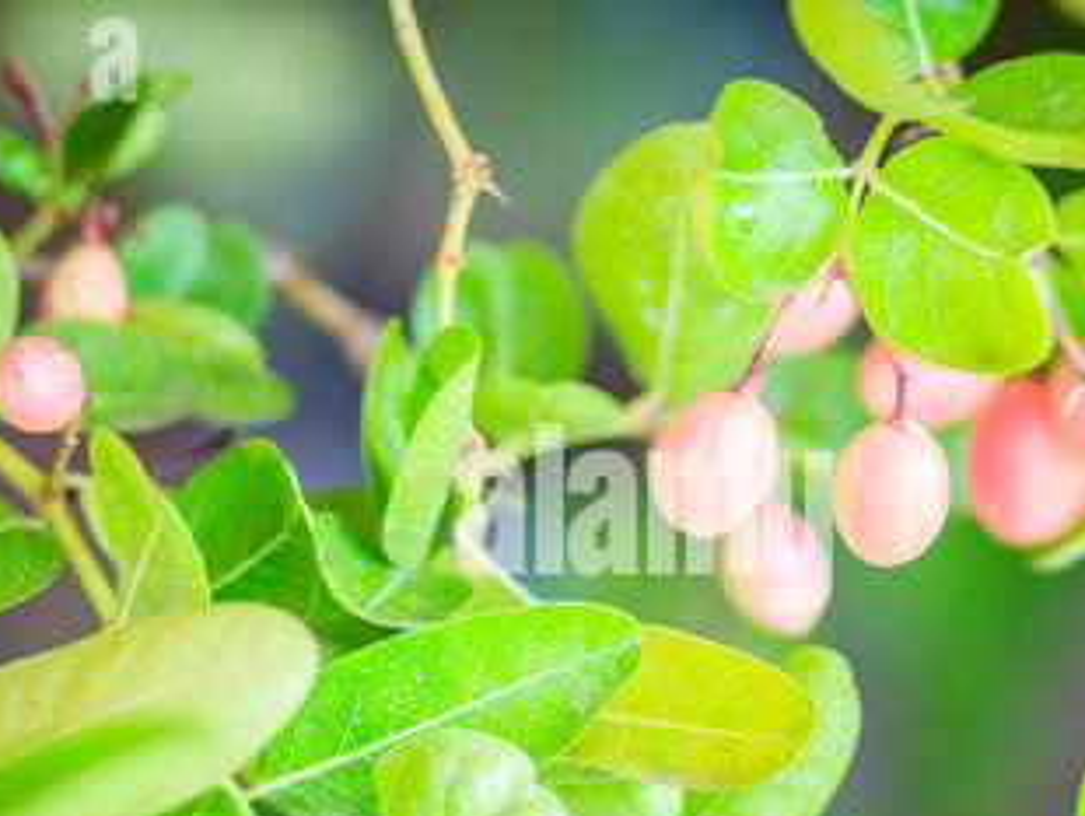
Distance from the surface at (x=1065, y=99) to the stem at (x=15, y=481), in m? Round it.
Measured point to point, the stem at (x=15, y=481) and the surface at (x=1065, y=99) are 0.13 m apart.
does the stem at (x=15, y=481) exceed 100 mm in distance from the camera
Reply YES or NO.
YES
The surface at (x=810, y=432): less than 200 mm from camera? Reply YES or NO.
NO
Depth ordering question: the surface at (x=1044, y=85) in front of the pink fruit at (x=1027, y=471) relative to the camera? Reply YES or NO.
YES
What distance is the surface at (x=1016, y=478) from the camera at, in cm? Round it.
The surface at (x=1016, y=478) has a depth from the camera of 26 cm.
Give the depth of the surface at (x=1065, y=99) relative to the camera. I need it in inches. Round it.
The surface at (x=1065, y=99) is at a depth of 9 in.
